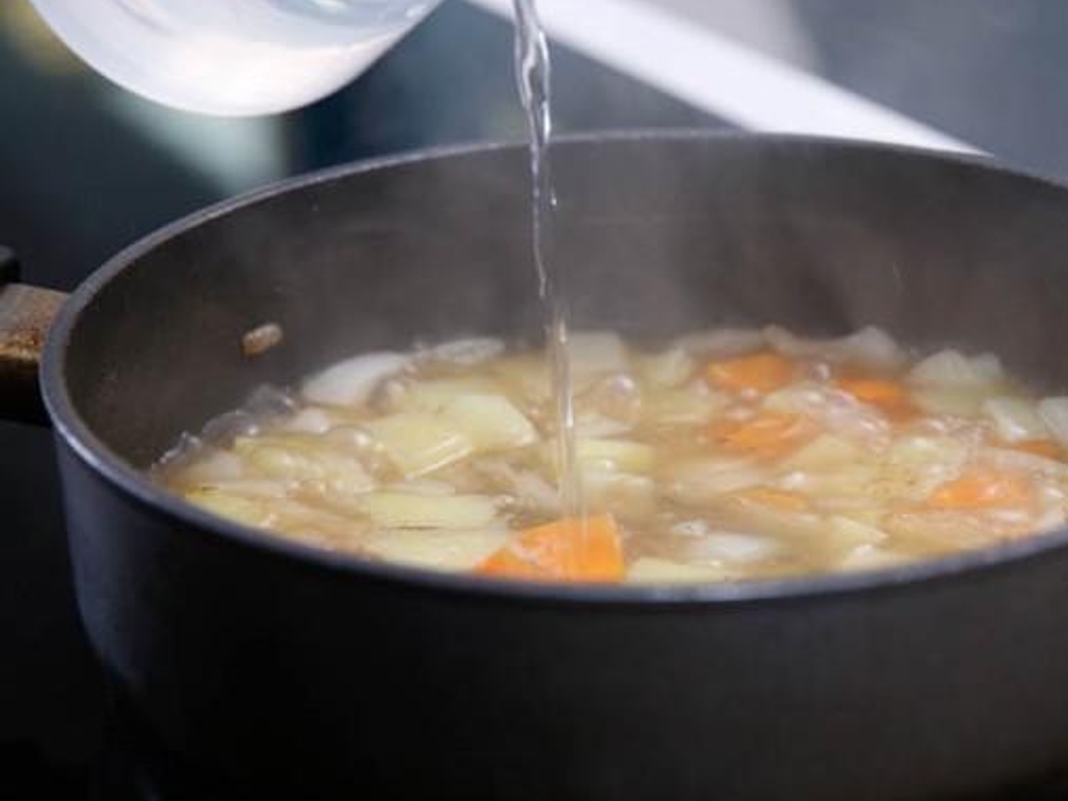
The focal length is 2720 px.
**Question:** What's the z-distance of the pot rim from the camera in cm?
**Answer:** Depth: 45.9 cm.

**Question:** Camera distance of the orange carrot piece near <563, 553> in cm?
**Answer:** It's 60.1 cm away.

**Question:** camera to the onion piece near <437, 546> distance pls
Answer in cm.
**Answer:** 60.4 cm from the camera.

